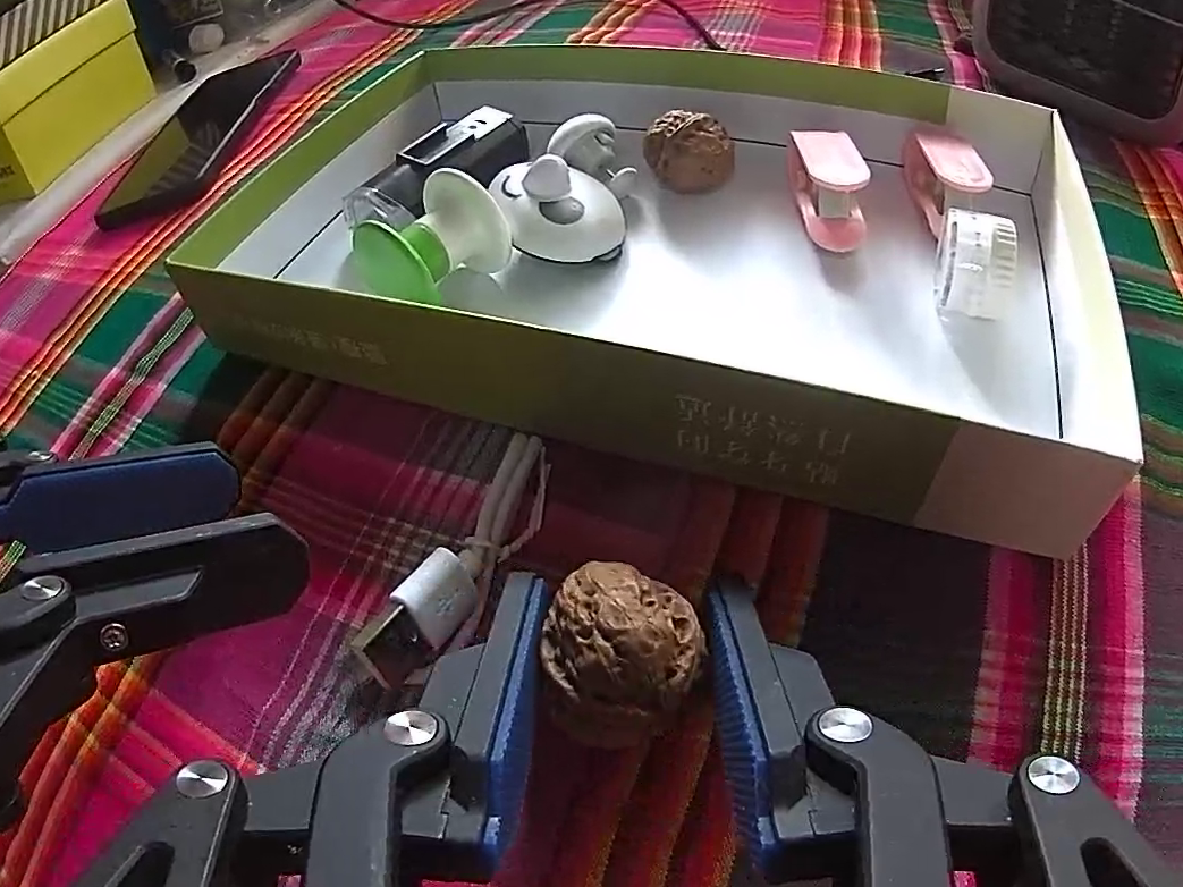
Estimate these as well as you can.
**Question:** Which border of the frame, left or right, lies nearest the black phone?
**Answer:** Left

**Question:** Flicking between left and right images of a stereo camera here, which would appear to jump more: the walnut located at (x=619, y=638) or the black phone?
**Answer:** The walnut

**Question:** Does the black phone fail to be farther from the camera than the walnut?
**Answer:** No

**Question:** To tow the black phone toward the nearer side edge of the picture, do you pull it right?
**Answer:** No

